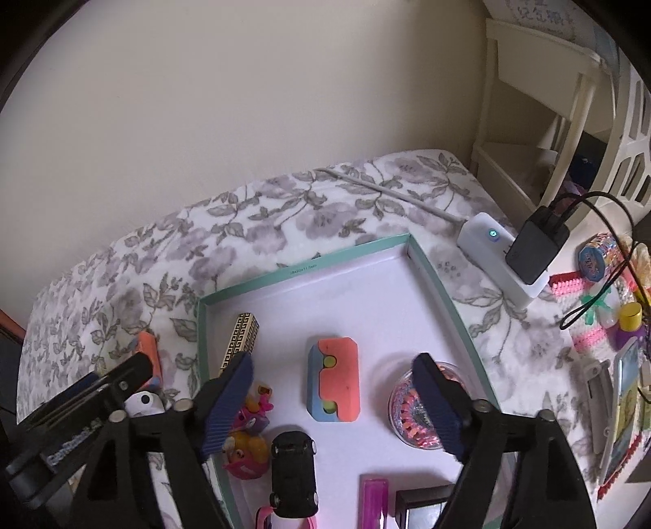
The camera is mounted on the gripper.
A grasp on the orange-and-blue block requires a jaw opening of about 0.04 m.
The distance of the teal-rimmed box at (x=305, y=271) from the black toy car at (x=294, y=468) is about 0.18 m.
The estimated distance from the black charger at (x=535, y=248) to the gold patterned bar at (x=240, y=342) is 0.27 m.
